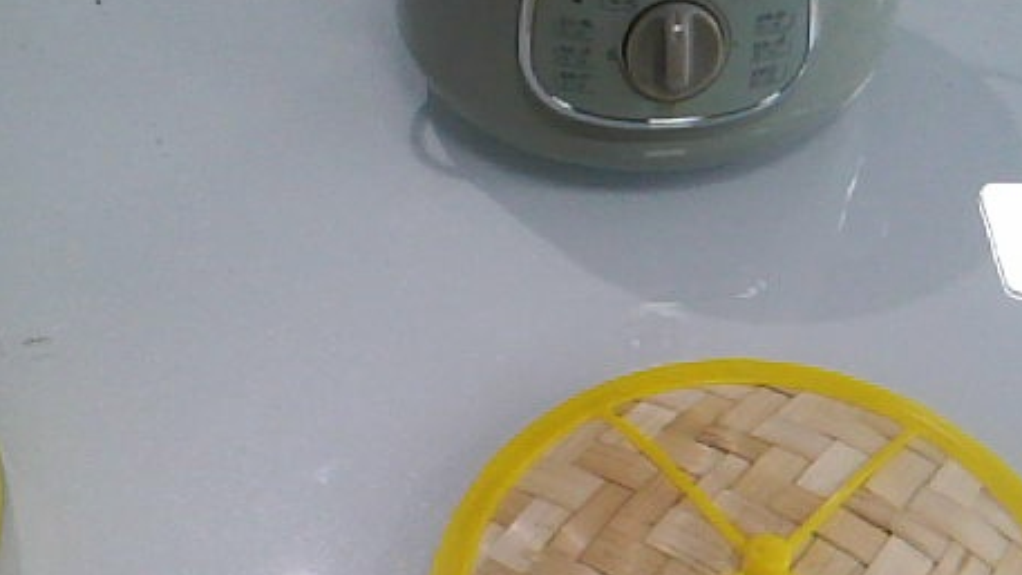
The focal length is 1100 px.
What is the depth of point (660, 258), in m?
0.492
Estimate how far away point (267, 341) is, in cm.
46.2
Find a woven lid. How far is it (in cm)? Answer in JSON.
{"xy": [694, 502], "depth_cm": 36.5}
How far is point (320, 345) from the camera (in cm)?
46.0
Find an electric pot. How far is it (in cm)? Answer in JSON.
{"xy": [600, 39], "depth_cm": 44.1}
